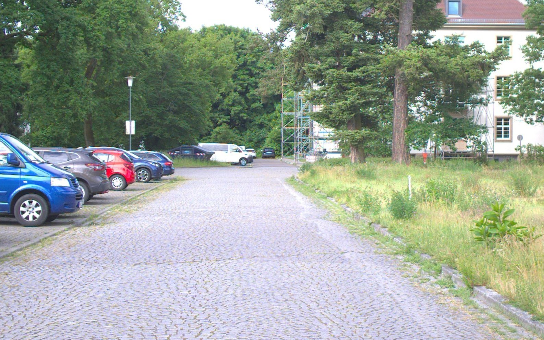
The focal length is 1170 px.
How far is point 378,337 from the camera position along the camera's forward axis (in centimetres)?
957

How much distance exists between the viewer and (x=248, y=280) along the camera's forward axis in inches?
527

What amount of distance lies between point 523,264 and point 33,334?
627 centimetres

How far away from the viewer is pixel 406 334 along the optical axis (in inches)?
384

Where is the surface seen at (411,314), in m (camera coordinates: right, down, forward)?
(1.32, 1.36, 11.15)

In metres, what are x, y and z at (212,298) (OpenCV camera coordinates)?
(-0.60, 1.28, 11.81)

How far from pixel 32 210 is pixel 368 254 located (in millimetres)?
8948

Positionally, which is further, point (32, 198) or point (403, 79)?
point (403, 79)

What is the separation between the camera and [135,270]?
14885 millimetres

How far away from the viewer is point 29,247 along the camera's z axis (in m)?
18.8

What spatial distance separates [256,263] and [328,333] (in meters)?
5.74

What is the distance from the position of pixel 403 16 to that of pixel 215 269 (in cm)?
5585

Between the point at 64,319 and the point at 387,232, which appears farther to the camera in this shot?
the point at 387,232

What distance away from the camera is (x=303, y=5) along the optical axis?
64.7m

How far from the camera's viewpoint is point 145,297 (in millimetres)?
11925

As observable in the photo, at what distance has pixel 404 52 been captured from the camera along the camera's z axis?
60.2m

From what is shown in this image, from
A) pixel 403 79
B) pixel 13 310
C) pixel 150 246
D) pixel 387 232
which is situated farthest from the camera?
pixel 403 79

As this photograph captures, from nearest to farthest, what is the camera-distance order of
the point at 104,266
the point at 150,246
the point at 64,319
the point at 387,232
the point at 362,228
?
the point at 64,319, the point at 104,266, the point at 150,246, the point at 387,232, the point at 362,228

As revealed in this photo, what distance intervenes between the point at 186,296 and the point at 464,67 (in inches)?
2004

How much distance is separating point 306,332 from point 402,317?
55.3 inches

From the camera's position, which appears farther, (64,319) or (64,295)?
(64,295)

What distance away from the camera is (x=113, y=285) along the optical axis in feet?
43.5

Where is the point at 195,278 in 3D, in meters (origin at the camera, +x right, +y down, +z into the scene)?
(-0.89, 1.26, 13.71)
